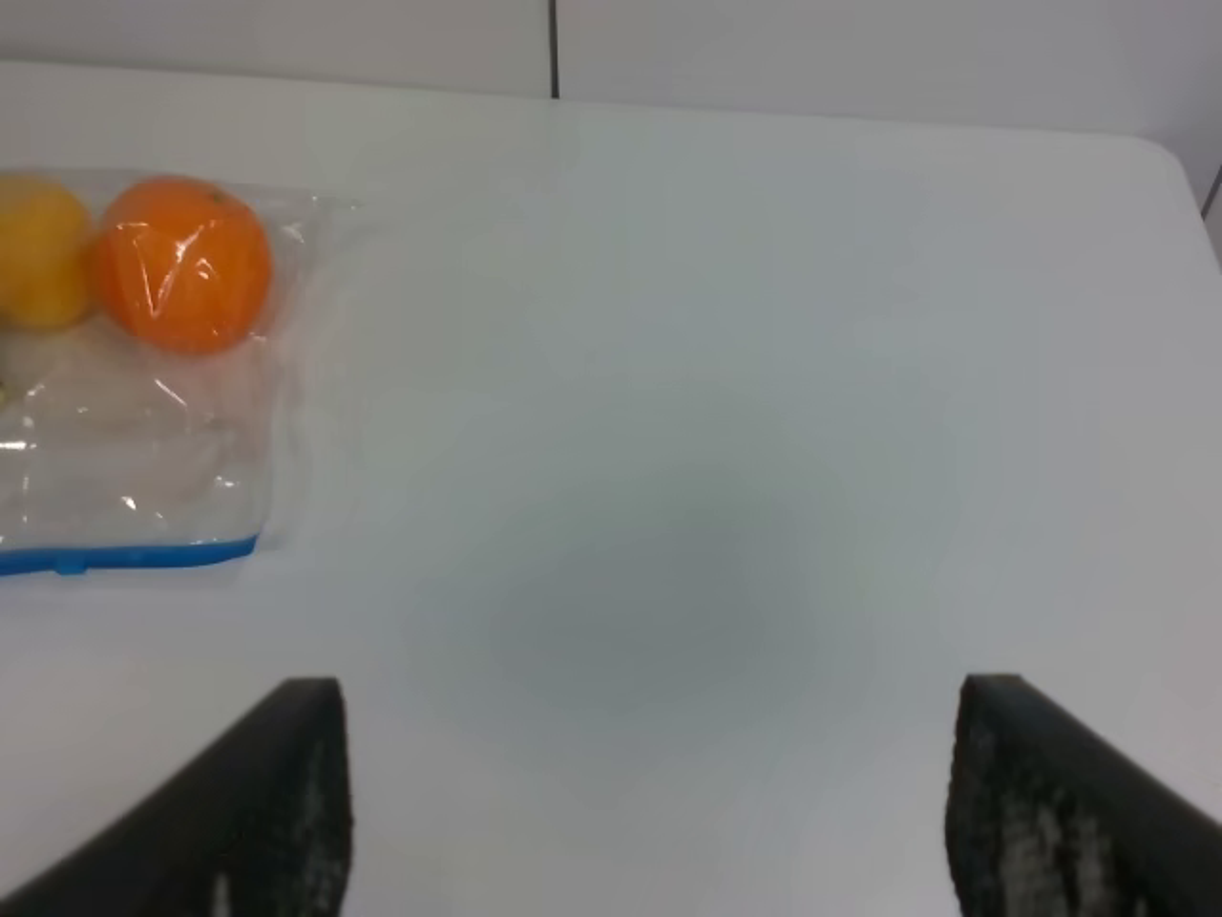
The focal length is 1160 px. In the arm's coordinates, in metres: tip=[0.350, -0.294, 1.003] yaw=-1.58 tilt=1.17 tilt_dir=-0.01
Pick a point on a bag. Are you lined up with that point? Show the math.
Bag: at (146, 287)
Spot straight below the gripper: below the image
Offset right in the image ≈ -0.187 m
Offset up in the image ≈ 0.333 m
Image right, in the arm's axes = (cos(yaw), sin(yaw)) = (cos(-1.58), sin(-1.58)) = (-0.009, -1.000)
Image up, in the arm's axes = (-sin(yaw), cos(yaw)) = (1.000, -0.009)
Move = offset right * image right + offset up * image up = -0.187 * (-0.009, -1.000) + 0.333 * (1.000, -0.009) = (0.335, 0.184) m
New position = tip + move = (0.350, -0.294) + (0.335, 0.184) = (0.685, -0.110) m
Distance to move = sqrt(0.335^2 + 0.184^2) = 0.382 m
Lined up (within 0.02 m)? 0.382 >= 0.02, so no
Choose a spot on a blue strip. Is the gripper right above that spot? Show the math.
Blue strip: at (69, 562)
Spot straight below the gripper: below the image
Offset right in the image ≈ -0.199 m
Offset up in the image ≈ 0.222 m
Image right, in the arm's axes = (cos(yaw), sin(yaw)) = (cos(-1.58), sin(-1.58)) = (-0.009, -1.000)
Image up, in the arm's axes = (-sin(yaw), cos(yaw)) = (1.000, -0.009)
Move = offset right * image right + offset up * image up = -0.199 * (-0.009, -1.000) + 0.222 * (1.000, -0.009) = (0.224, 0.197) m
New position = tip + move = (0.350, -0.294) + (0.224, 0.197) = (0.574, -0.097) m
Distance to move = sqrt(0.224^2 + 0.197^2) = 0.298 m
Lined up (within 0.02 m)? 0.298 >= 0.02, so no
